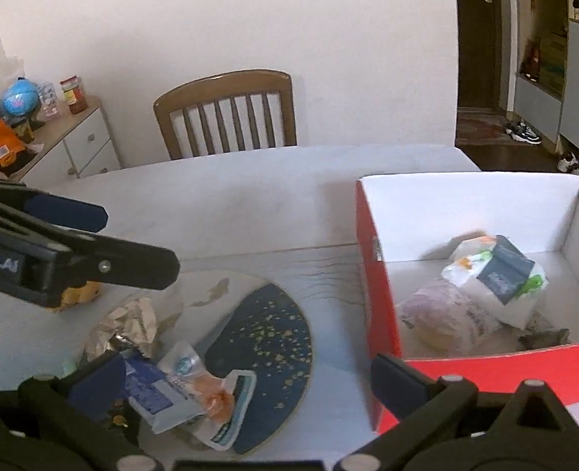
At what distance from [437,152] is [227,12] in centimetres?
85.1

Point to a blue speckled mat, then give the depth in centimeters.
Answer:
[269, 342], 35.2 centimeters

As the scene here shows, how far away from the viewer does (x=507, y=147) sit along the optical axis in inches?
90.33

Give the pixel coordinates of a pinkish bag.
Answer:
[447, 319]

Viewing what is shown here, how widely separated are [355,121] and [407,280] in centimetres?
103.3

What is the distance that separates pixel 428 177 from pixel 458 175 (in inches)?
1.31

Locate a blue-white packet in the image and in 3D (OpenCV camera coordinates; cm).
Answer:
(156, 388), at (-10.6, 12.3, 27.6)

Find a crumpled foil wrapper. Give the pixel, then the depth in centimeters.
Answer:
(128, 322), 33.0 centimeters

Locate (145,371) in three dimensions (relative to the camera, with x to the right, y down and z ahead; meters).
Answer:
(-0.121, 0.115, 0.292)

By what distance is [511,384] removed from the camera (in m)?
0.212

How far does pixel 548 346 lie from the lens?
0.278 m

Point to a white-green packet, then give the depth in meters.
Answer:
[496,276], 0.330 meters

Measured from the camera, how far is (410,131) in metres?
1.336

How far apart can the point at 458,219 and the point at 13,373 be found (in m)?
0.533

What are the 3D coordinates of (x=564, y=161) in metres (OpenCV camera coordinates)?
(1.782, -0.511, 1.941)

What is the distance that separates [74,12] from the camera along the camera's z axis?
1.005 meters

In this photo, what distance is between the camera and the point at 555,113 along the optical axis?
6.714 ft

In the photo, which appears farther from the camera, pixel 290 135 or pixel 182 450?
pixel 290 135

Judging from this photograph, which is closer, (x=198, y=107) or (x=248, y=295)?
(x=248, y=295)

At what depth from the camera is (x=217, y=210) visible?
1.800 feet

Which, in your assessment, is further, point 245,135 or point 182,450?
point 245,135

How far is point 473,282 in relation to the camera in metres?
0.340
